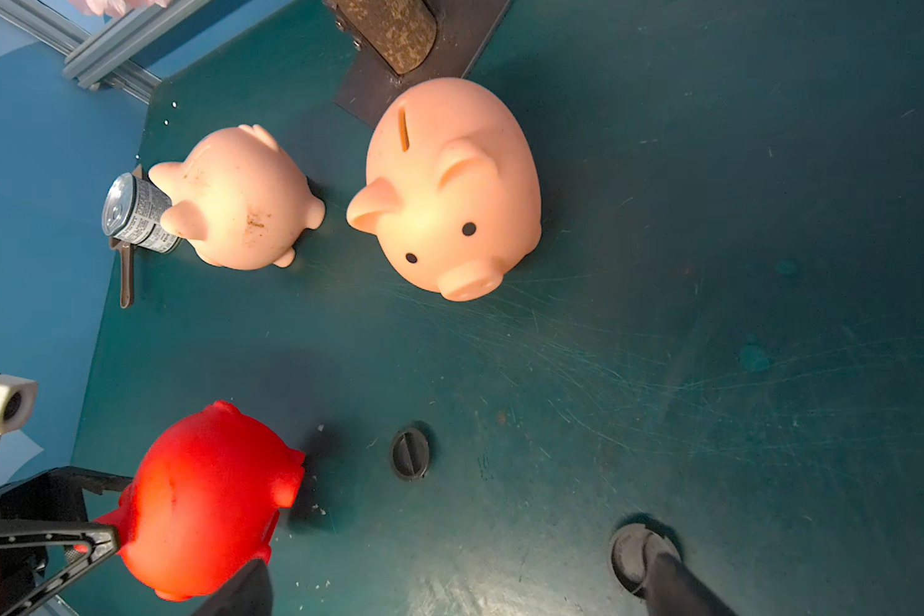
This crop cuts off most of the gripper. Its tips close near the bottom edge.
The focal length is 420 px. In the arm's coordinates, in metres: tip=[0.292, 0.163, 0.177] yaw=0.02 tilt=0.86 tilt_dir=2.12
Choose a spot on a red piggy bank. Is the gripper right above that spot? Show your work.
Red piggy bank: at (194, 518)
Spot straight below the gripper: (600, 518)
Error right in the picture ≈ -0.229 m
Error up in the picture ≈ -0.006 m
Picture right, in the arm's axes = (cos(yaw), sin(yaw)) = (cos(0.02), sin(0.02)) = (1.000, 0.020)
Picture up, in the arm's axes = (-sin(yaw), cos(yaw)) = (-0.020, 1.000)
Move = error right * picture right + error up * picture up = -0.229 * (1.000, 0.020) + (-0.006) * (-0.020, 1.000) = (-0.229, -0.011) m
Target = tip + move = (0.292, 0.163) + (-0.229, -0.011) = (0.063, 0.152) m
Length of the move = sqrt((-0.229)^2 + (-0.011)^2) = 0.229 m
Lined up (within 0.02 m)? 0.229 >= 0.02, so no
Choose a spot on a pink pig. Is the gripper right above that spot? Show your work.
Pink pig: at (446, 203)
Spot straight below the gripper: (600, 518)
Error right in the picture ≈ -0.044 m
Error up in the picture ≈ 0.146 m
Picture right, in the arm's axes = (cos(yaw), sin(yaw)) = (cos(0.02), sin(0.02)) = (1.000, 0.020)
Picture up, in the arm's axes = (-sin(yaw), cos(yaw)) = (-0.020, 1.000)
Move = error right * picture right + error up * picture up = -0.044 * (1.000, 0.020) + 0.146 * (-0.020, 1.000) = (-0.047, 0.145) m
Target = tip + move = (0.292, 0.163) + (-0.047, 0.145) = (0.245, 0.308) m
Length of the move = sqrt((-0.047)^2 + 0.145^2) = 0.152 m
Lined up (within 0.02 m)? 0.152 >= 0.02, so no
